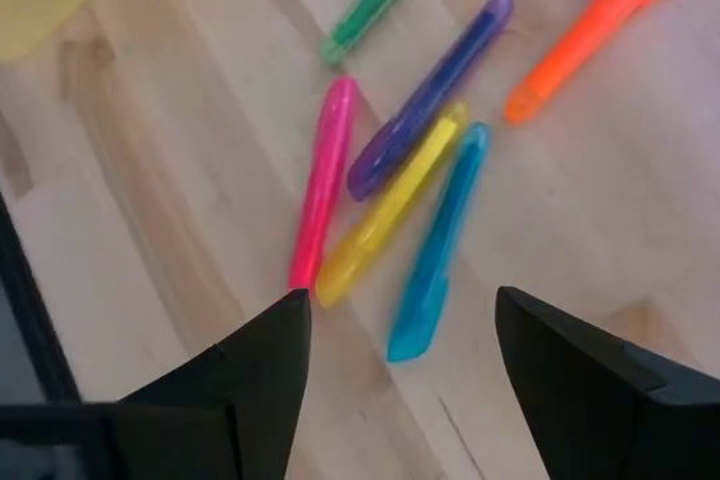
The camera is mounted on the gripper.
[request] When a scanner sweeps this picture from top to bottom, does it reach the orange marker at (x=523, y=108) later than the light blue marker at (x=422, y=306)?
[reply] no
[request] Keeping the pink marker at (x=339, y=106) visible while masking the orange marker at (x=523, y=108), from which side of the image should a card slide in: right or left?
[reply] right
[request] Is the orange marker at (x=523, y=108) lost if only the right half of the frame is kept?
[reply] no
